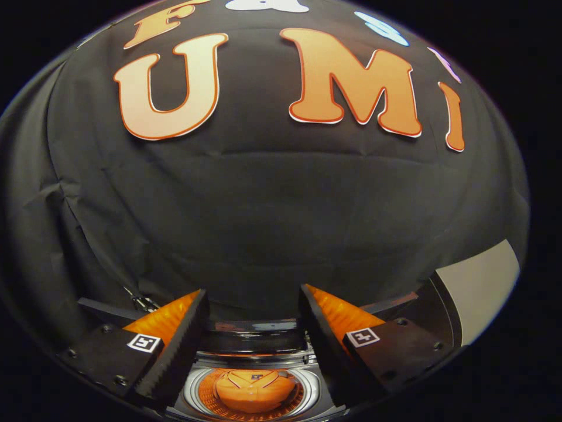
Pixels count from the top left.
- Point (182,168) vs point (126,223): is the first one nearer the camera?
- Yes
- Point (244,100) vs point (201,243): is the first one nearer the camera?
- Yes
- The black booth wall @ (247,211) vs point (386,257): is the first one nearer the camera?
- Yes
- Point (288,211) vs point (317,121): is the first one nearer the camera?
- No
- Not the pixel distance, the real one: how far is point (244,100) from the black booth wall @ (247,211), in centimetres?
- Approximately 29.3 cm
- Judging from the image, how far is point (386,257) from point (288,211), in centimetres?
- Approximately 40.5 cm
